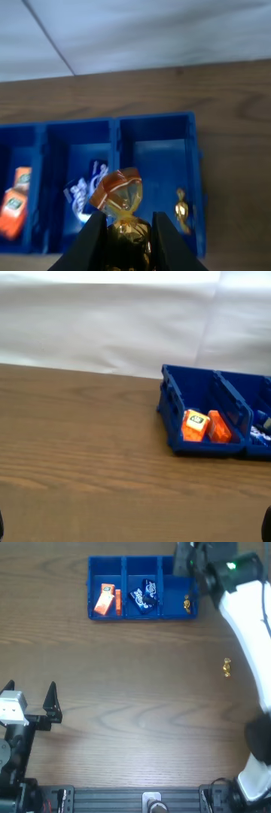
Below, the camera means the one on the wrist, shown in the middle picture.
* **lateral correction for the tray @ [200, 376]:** right
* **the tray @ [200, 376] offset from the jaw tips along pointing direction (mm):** 405
